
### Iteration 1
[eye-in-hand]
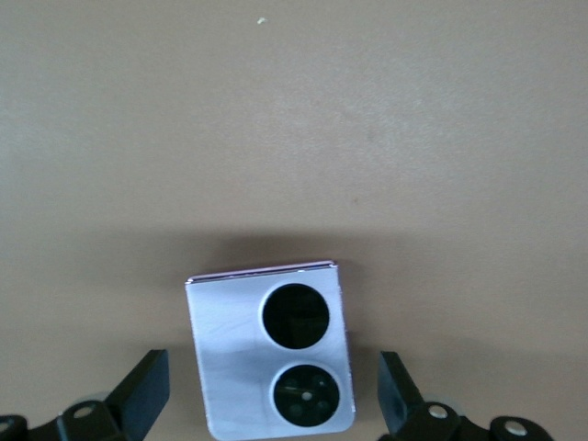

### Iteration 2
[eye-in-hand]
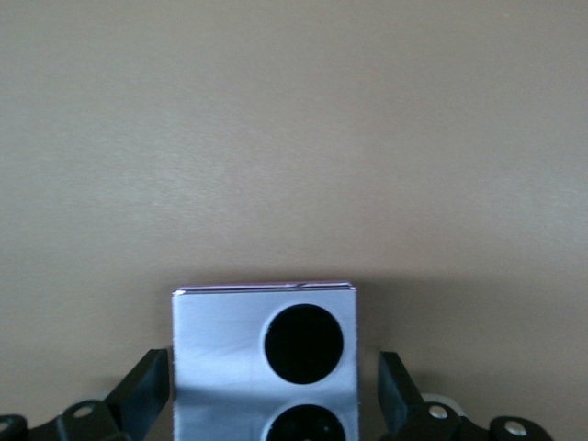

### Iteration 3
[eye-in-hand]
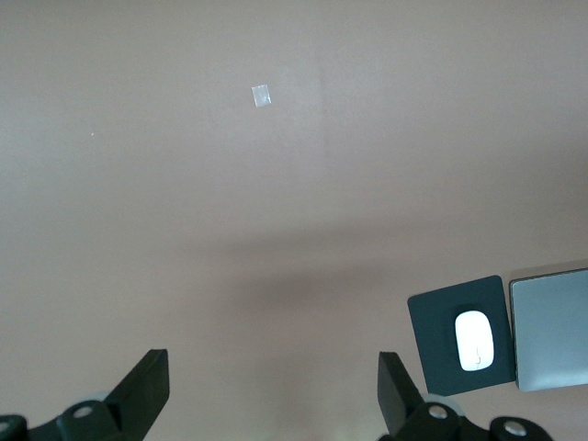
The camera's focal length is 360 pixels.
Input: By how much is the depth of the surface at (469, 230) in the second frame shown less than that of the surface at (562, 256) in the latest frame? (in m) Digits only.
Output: 0.424
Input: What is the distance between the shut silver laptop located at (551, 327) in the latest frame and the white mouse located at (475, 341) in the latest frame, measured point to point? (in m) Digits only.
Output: 0.135
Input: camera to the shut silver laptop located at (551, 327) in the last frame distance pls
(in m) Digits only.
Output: 0.607
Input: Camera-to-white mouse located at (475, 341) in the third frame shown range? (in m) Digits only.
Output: 0.605
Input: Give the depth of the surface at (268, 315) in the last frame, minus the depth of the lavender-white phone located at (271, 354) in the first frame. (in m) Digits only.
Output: 0.453
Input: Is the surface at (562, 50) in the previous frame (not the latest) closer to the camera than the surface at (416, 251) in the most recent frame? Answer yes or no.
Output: yes
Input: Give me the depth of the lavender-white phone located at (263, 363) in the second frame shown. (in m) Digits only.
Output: 0.131
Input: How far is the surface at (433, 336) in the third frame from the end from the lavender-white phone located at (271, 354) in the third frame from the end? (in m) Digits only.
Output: 0.083
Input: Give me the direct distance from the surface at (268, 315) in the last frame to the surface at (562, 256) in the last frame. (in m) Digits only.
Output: 0.506
